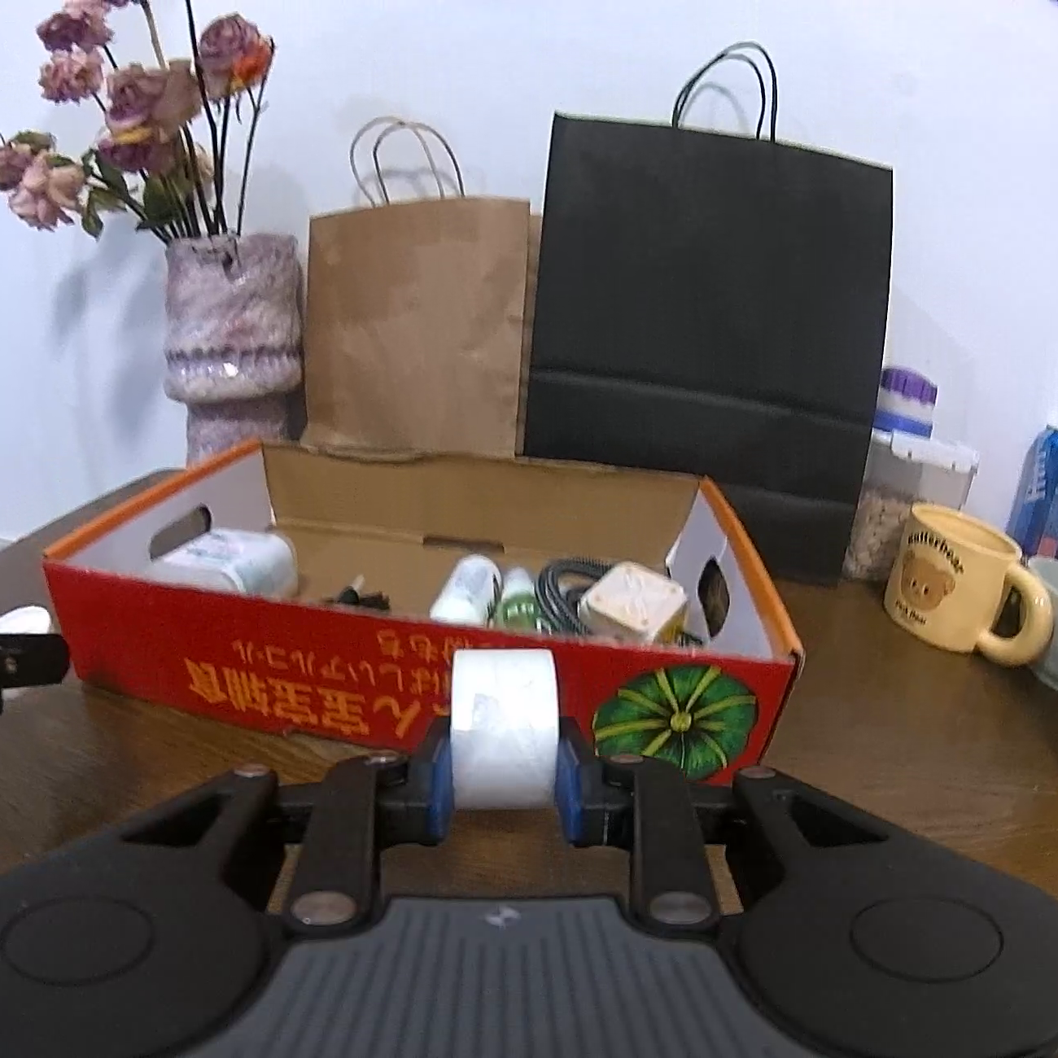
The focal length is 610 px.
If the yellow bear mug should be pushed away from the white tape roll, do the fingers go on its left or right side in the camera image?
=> left
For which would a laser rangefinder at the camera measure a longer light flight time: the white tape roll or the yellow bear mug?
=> the yellow bear mug
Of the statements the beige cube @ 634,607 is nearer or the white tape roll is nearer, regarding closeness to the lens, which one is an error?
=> the beige cube is nearer
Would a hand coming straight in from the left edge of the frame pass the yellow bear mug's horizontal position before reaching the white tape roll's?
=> no
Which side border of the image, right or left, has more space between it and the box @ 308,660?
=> right
